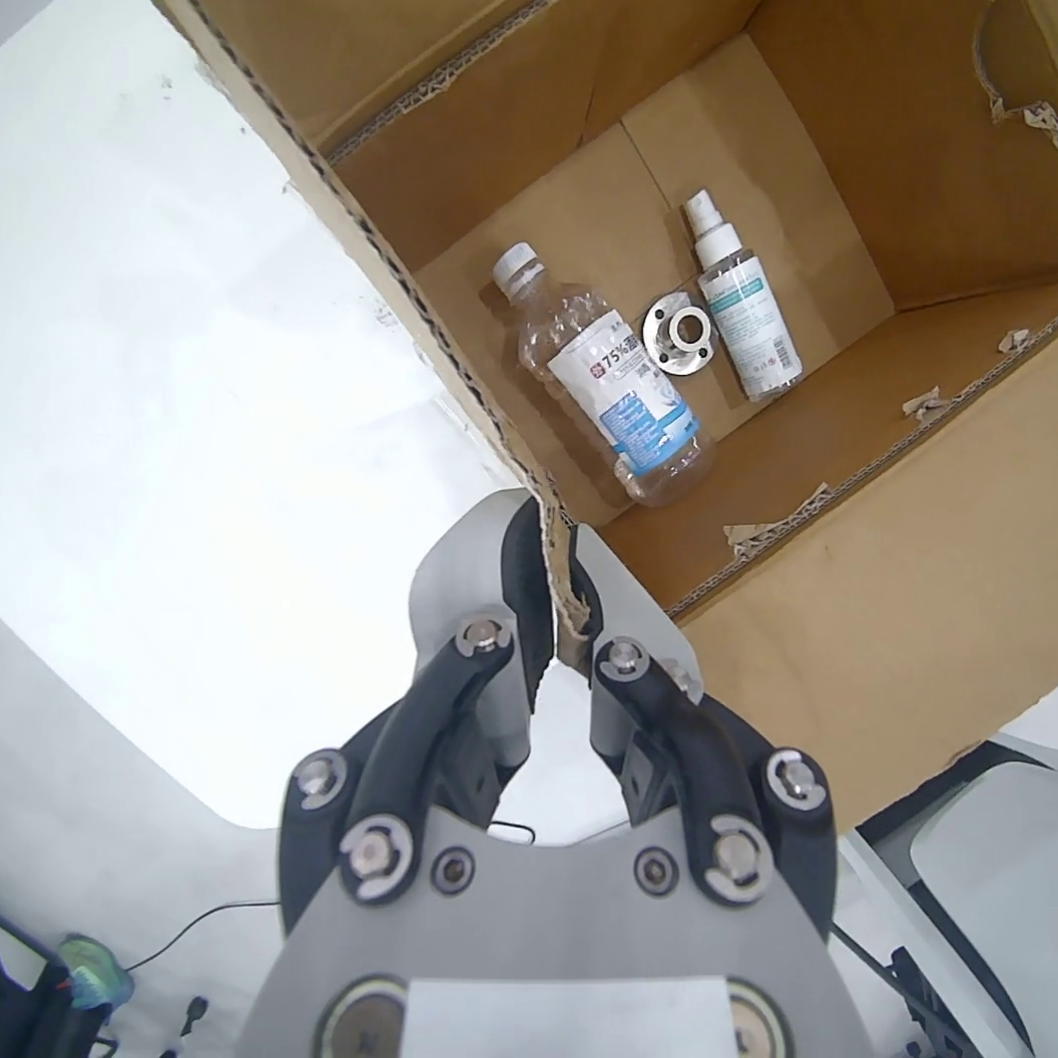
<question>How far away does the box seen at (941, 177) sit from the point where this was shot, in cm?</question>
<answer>Seen from the camera, the box seen at (941, 177) lies at a depth of 25.6 cm.</answer>
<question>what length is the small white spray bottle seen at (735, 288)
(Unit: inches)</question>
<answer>Taking its longest dimension, the small white spray bottle seen at (735, 288) measures about 5.7 in.</answer>
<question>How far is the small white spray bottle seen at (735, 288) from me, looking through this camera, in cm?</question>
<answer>The depth of the small white spray bottle seen at (735, 288) is 31.7 cm.</answer>
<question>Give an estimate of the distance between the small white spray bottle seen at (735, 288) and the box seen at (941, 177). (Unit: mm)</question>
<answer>The direct distance between the small white spray bottle seen at (735, 288) and the box seen at (941, 177) works out to 126 mm.</answer>
